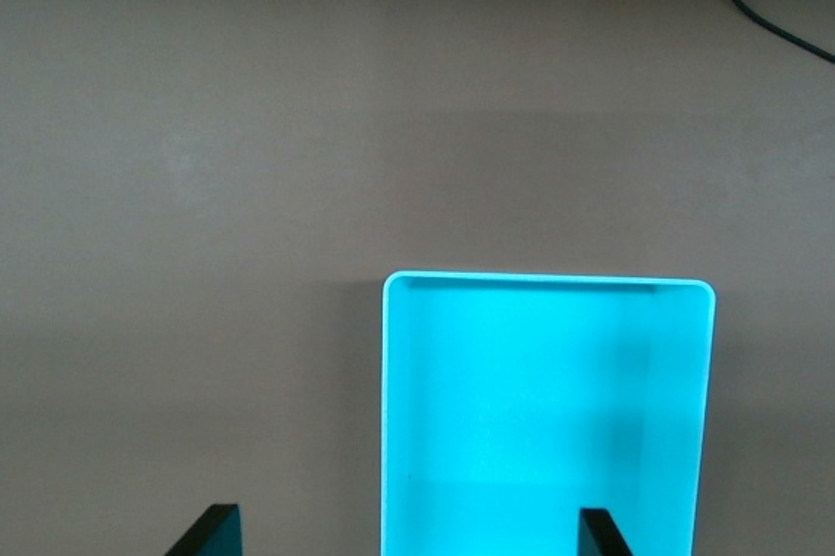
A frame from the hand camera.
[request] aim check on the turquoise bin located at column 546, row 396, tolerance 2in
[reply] No.
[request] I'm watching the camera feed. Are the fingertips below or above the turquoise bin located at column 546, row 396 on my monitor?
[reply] Below.
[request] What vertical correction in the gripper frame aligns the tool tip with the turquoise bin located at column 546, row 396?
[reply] Down: 60mm.
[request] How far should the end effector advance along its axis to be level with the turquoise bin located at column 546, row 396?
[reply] About 356mm.
